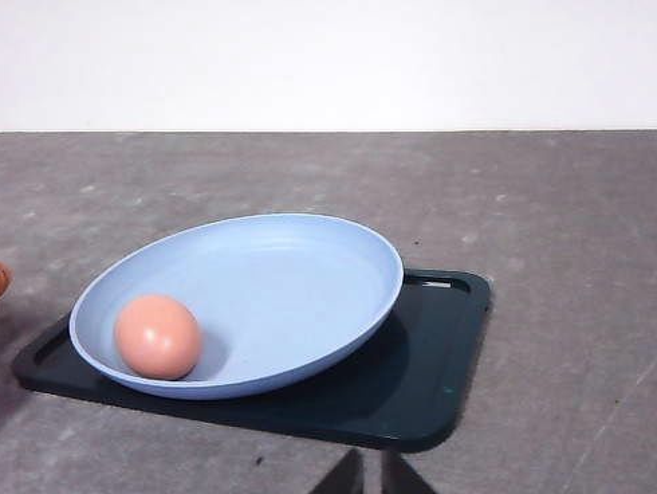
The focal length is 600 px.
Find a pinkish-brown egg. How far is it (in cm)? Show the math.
Location: (157, 332)
Edges: (114, 336), (201, 336)
Span in pixels = 201 − 114 = 87 px
True span ≈ 4.5 cm
Distance = focal length × true span ÷ span in pixels = 600 × 4.5 ÷ 87 = 31.0 cm
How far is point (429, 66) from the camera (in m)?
0.684
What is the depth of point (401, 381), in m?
0.326
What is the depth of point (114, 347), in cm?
35.7
